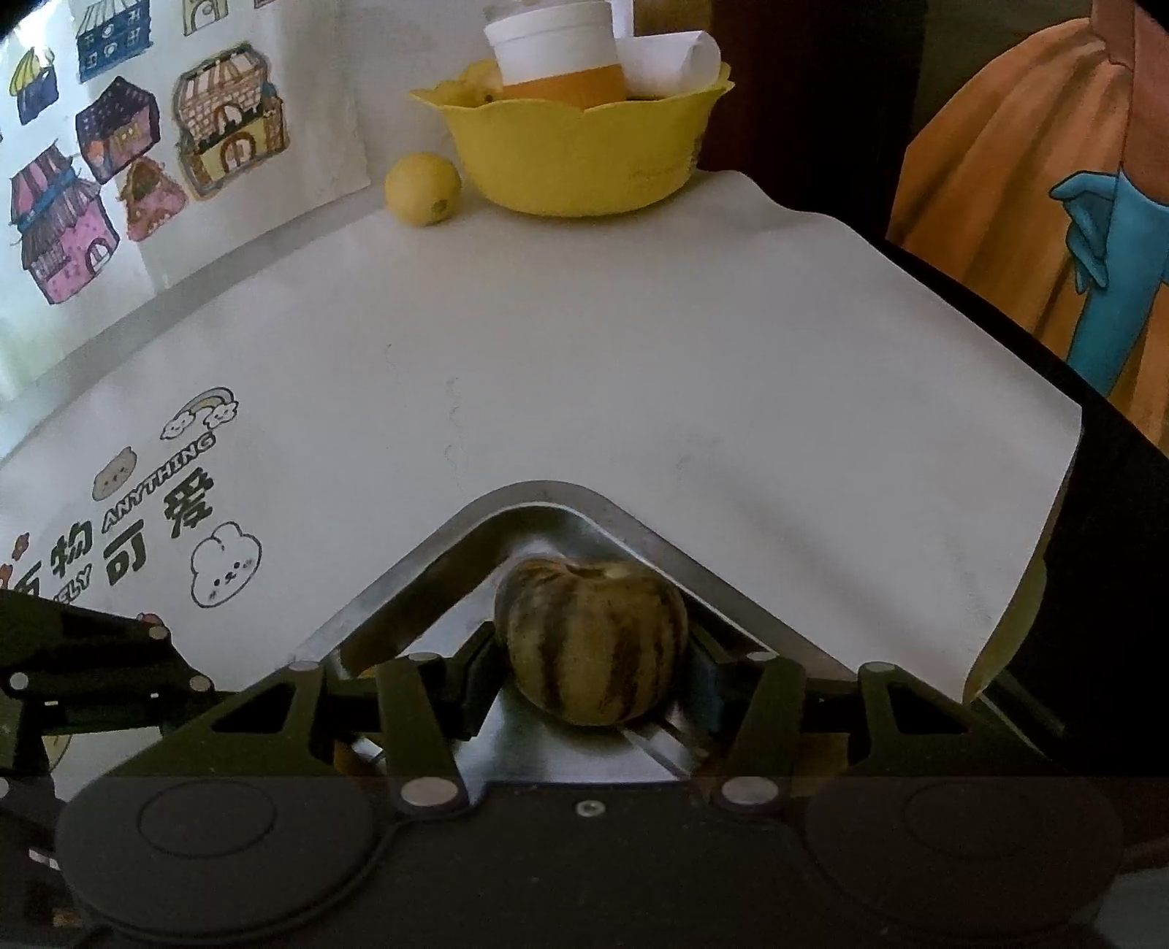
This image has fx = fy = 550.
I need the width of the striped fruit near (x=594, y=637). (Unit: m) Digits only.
0.043

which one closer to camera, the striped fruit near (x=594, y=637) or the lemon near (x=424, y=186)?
striped fruit

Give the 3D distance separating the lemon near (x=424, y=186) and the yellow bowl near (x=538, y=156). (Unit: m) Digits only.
0.096

